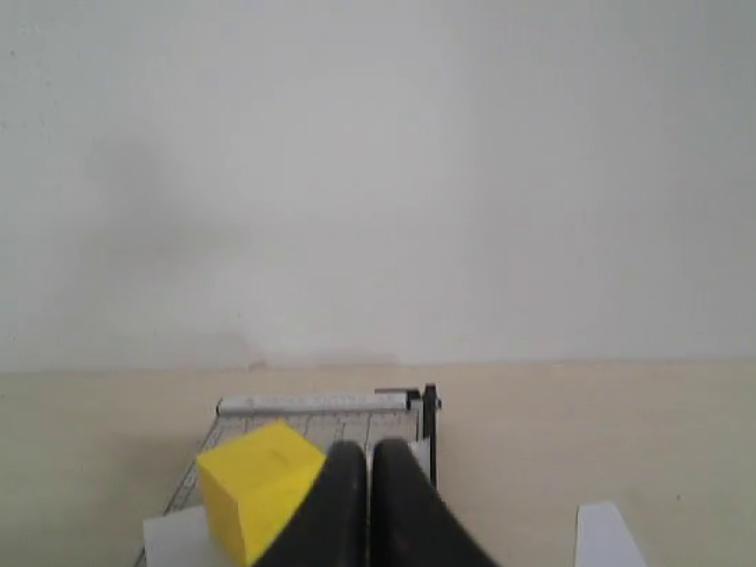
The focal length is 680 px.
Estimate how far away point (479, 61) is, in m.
0.585
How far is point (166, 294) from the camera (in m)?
0.712
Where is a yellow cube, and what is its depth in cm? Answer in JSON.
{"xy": [255, 479], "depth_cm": 39.5}
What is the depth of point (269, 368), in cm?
73.9
